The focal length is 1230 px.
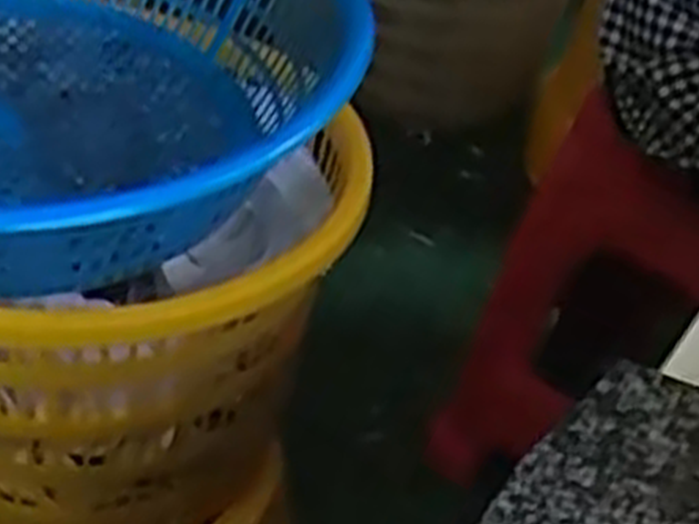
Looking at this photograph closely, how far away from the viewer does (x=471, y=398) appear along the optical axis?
55.39 inches

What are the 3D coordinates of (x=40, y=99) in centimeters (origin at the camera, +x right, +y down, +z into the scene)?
(-25.2, -13.2, 100.2)

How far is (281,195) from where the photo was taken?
1.02m

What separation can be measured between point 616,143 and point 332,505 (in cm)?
52.6

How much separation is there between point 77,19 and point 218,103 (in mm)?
176

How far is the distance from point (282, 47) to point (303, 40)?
0.127ft

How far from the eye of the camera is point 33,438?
2.918 ft

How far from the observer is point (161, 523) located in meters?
1.00

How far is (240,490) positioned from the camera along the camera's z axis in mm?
1028

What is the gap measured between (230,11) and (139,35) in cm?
8.6

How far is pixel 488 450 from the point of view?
1369mm

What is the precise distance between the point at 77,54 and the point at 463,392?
1.999 feet

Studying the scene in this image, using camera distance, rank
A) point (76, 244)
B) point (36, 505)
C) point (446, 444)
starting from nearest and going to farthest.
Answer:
point (76, 244) → point (36, 505) → point (446, 444)

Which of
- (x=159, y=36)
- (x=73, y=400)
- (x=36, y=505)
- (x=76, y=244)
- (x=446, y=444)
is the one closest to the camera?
(x=76, y=244)

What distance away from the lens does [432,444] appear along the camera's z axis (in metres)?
1.41

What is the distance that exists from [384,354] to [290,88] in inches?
21.53

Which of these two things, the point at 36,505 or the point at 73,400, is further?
the point at 36,505

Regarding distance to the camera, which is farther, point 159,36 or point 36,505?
point 159,36

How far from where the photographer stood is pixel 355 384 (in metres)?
1.48

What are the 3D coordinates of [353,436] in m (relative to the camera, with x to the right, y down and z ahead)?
(0.004, 0.207, 1.454)

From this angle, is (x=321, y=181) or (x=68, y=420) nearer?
(x=68, y=420)

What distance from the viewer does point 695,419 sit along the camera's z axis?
46.8 cm

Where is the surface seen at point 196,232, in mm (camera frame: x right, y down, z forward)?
(-103, -20, 826)
